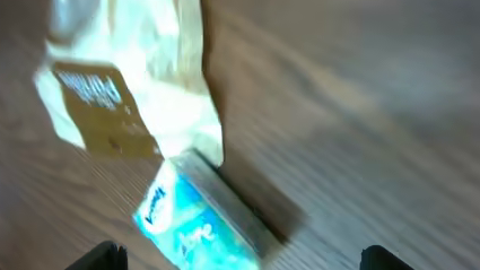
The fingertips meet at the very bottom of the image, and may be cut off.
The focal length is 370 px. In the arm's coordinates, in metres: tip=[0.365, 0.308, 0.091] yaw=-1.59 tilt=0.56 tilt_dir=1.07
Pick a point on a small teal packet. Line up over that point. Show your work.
Small teal packet: at (212, 246)
Spot straight below the gripper: (342, 173)
Gap right in the picture ≈ -0.053 m
Gap up in the picture ≈ -0.037 m
Picture right, in the arm's axes = (cos(yaw), sin(yaw)) = (cos(-1.59), sin(-1.59)) = (-0.019, -1.000)
Picture up, in the arm's axes = (-sin(yaw), cos(yaw)) = (1.000, -0.019)
Move = gap right × picture right + gap up × picture up = -0.053 × (-0.019, -1.000) + (-0.037) × (1.000, -0.019) = (-0.036, 0.054) m
Goal = tip + move = (0.365, 0.308) + (-0.036, 0.054) = (0.329, 0.362) m
Distance to move = √((-0.036)² + 0.054²) = 0.065 m
Lined up before the move (within 0.02 m)? 0.065 ≥ 0.02, so no
